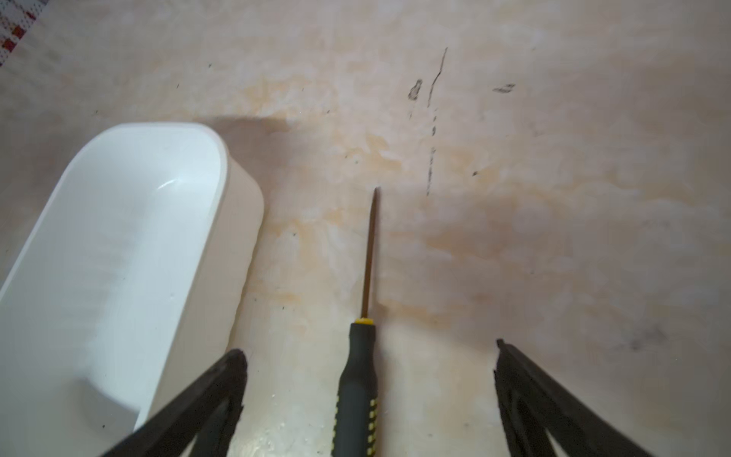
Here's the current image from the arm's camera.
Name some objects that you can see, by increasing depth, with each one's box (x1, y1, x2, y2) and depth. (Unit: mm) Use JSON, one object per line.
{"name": "black yellow screwdriver", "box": [331, 187, 380, 457], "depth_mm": 151}
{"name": "white plastic container", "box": [0, 123, 263, 456], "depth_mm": 240}

